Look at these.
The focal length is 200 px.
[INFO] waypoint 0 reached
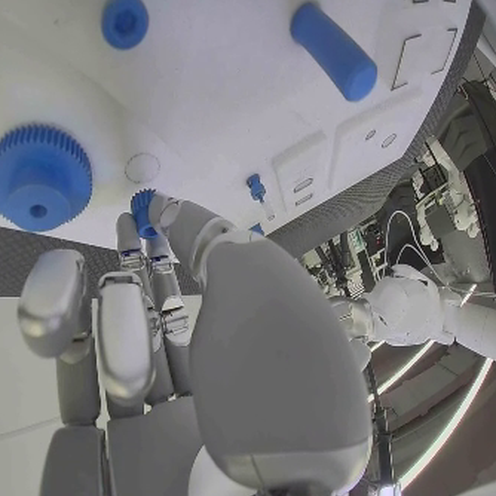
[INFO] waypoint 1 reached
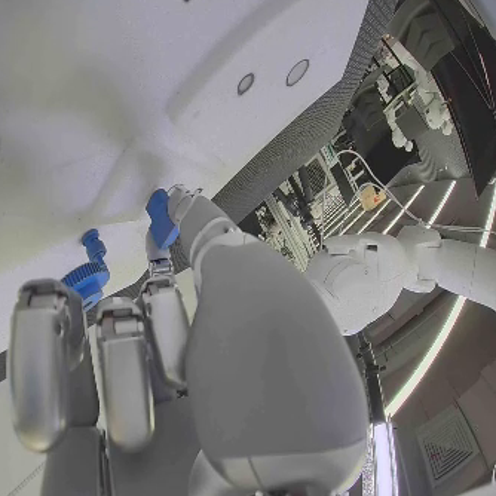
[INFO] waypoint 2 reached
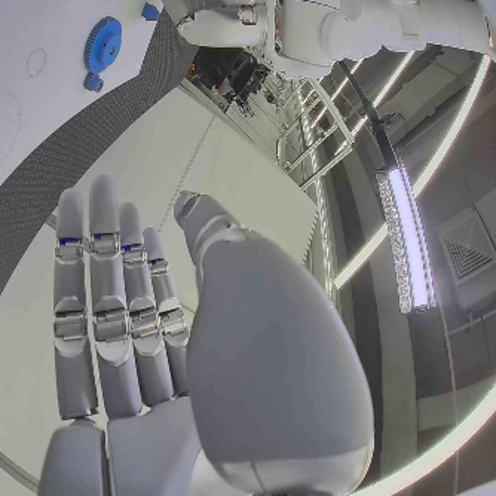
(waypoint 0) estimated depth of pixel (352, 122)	16.7 centimetres
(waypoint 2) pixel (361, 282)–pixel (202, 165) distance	214.5 centimetres
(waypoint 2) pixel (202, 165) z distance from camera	128.1 centimetres
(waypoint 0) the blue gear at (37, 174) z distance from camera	5.7 centimetres
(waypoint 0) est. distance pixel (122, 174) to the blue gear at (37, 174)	5.7 centimetres
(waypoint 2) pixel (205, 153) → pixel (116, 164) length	57.9 centimetres
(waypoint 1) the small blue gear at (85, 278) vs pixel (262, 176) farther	pixel (262, 176)
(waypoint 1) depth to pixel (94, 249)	11.1 centimetres
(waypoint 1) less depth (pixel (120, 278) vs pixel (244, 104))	pixel (244, 104)
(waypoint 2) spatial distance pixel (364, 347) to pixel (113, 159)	270.3 centimetres
